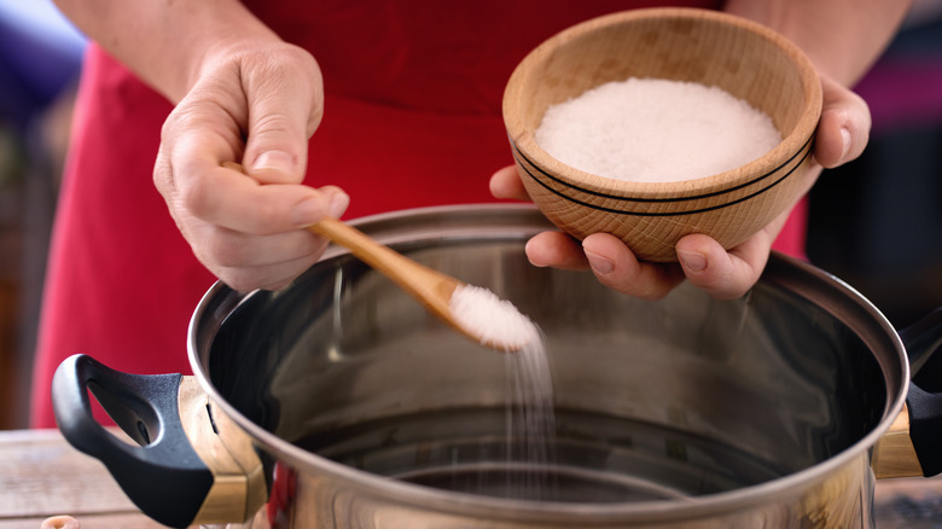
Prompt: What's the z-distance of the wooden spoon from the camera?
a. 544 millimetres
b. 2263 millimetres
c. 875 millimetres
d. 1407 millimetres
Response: a.

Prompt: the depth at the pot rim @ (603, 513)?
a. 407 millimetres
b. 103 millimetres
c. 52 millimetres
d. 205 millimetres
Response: a.

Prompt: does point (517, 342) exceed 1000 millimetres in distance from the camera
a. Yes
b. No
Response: b.

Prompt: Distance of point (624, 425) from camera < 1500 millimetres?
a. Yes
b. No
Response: a.

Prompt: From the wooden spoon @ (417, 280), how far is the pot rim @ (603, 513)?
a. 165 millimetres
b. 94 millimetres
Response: a.

